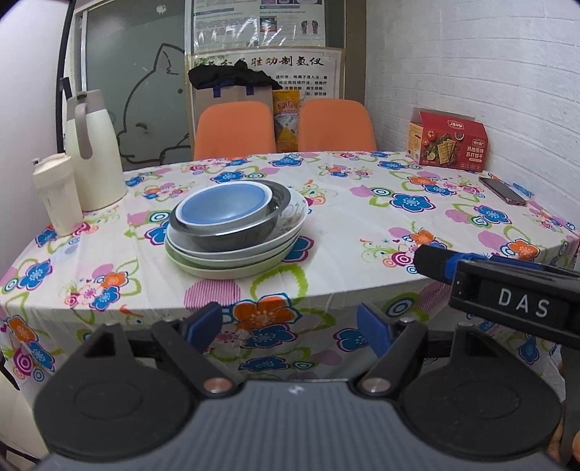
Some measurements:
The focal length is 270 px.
When the spot at pixel 112,215 and the spot at pixel 94,342 are compared by camera distance, the farther is the spot at pixel 112,215.
The nearer to the camera, of the table seen at 344,225 and the spot at pixel 456,366, is the spot at pixel 456,366.
From the look of it, the spot at pixel 128,109 is one hundred thirty-five centimetres from the camera.
The image puts the spot at pixel 436,70 at a depth of eighty centimetres.
Measured from the camera, the spot at pixel 404,371 is seven centimetres away.
The estimated depth of the spot at pixel 473,137 from the camera is sixty-three centimetres.
A string stretched from the spot at pixel 456,366 to the table seen at 344,225 would measure thirty-four centimetres.
